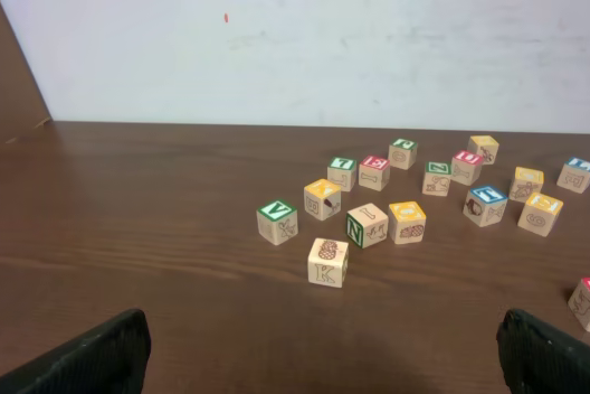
(1) Suppose the image is mirrored across its vertical midline. Is the yellow block at (540, 202) then right or left of centre?
Solution: left
(2) Does moving the wooden block at (330, 251) a short way to the right in the image take it farther from the yellow block at (540, 202)?
Solution: no
